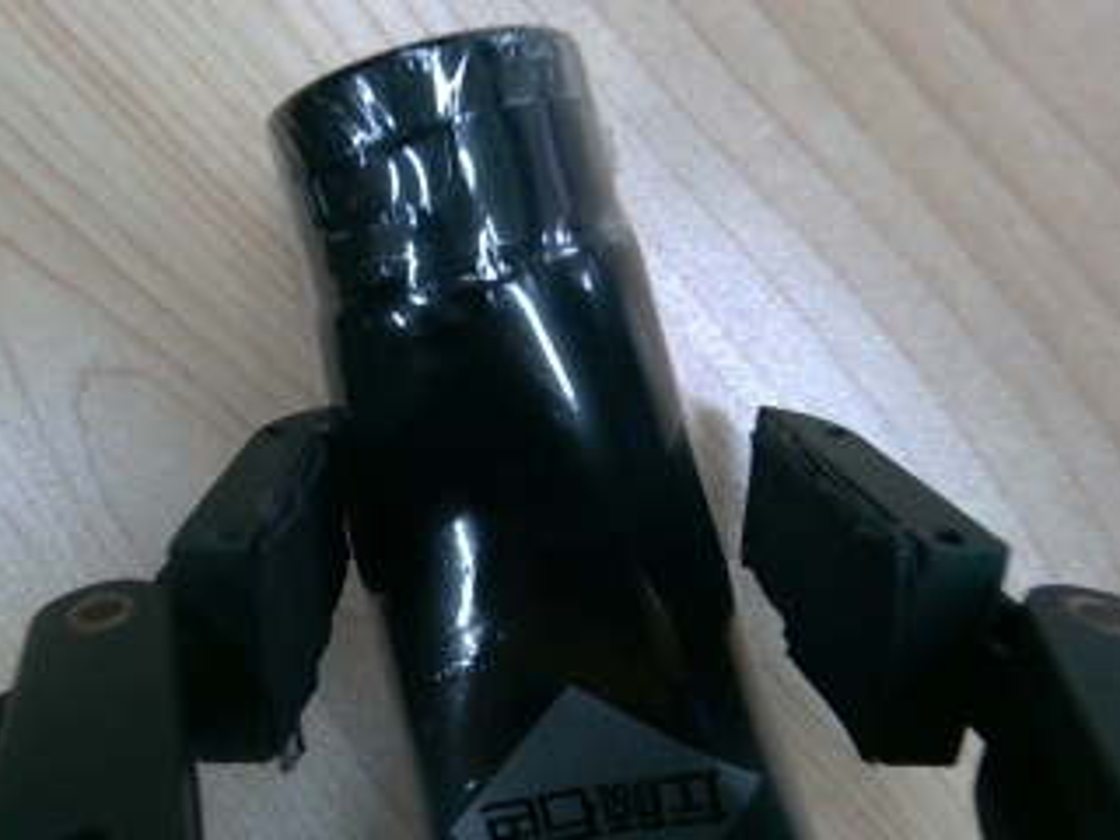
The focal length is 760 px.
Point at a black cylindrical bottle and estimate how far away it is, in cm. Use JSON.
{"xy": [530, 530], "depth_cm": 7.2}
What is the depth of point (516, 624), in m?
0.073
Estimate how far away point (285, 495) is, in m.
0.074
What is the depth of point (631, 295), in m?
0.076
